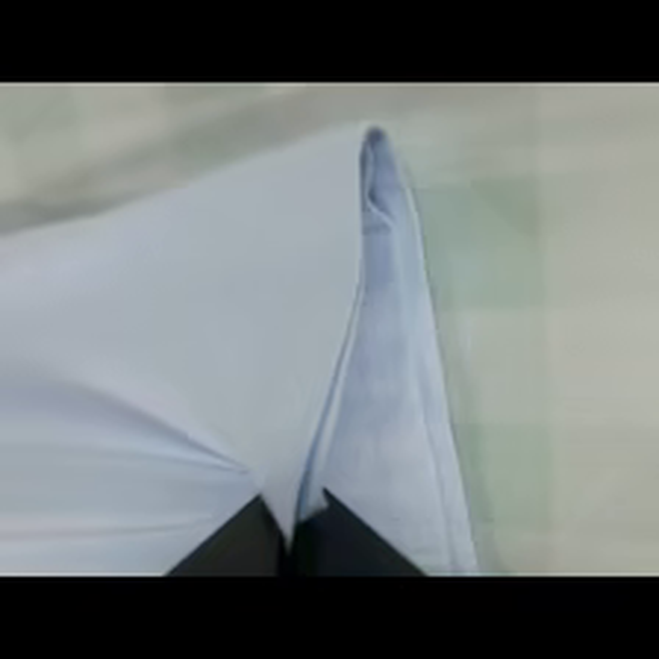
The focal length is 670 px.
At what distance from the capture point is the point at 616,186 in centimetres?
18.8

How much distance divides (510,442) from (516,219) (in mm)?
77

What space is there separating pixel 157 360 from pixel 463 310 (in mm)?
116

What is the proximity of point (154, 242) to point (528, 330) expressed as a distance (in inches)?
5.32

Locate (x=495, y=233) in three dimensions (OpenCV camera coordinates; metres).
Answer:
(0.064, -0.040, 0.205)

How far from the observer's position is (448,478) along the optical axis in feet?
0.79

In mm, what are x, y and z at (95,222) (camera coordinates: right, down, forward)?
(-74, -56, 263)

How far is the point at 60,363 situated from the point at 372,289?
0.427ft

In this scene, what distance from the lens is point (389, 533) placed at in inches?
10.02

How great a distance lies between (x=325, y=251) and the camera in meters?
0.23

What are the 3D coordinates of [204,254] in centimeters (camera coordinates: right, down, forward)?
(-3.0, -4.0, 24.4)

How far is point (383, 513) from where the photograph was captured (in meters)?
0.25

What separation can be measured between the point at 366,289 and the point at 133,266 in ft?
0.29

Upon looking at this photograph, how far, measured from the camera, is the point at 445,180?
20.6 centimetres

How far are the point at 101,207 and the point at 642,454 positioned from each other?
0.698 feet

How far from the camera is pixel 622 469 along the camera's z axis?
0.22 m

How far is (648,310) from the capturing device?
19.7 centimetres

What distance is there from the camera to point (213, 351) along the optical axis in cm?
25.2

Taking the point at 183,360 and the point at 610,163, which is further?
the point at 183,360
